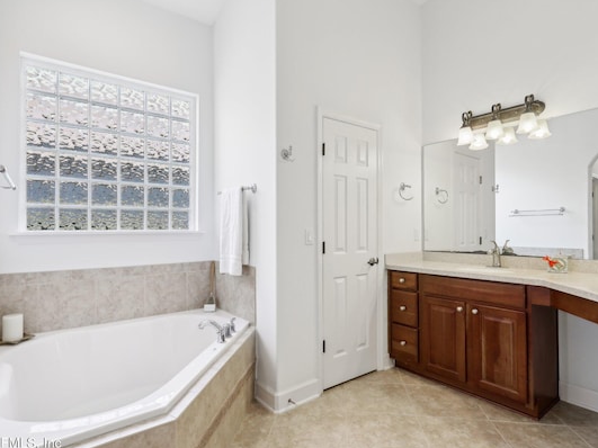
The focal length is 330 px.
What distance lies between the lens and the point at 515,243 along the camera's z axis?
8.54ft

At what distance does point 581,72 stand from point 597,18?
34cm

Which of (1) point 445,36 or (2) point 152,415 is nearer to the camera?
(2) point 152,415

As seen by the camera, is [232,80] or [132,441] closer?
[132,441]

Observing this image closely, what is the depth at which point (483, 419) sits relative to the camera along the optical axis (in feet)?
6.73

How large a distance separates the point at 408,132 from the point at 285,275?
1859mm

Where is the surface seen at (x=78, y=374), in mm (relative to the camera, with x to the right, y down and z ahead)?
(-1431, 975, 2118)

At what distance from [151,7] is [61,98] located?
1.07 m

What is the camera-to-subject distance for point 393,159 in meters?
2.95

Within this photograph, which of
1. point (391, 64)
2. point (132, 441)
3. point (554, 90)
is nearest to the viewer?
point (132, 441)

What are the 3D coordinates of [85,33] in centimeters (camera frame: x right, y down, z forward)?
(-160, -143, 245)

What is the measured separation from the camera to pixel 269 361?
7.27 ft

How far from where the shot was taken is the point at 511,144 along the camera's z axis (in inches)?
104

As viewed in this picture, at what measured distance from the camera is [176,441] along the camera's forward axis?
125cm

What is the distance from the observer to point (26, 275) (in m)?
2.21

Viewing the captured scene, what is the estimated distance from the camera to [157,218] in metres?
2.80

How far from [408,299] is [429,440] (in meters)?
1.05

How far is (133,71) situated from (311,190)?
1.77 m

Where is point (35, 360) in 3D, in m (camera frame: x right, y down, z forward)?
(-1.61, 0.84, 2.00)

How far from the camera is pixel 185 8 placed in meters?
2.81

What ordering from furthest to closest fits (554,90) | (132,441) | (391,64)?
(391,64) → (554,90) → (132,441)

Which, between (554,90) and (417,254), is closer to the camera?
(554,90)

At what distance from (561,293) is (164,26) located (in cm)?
348
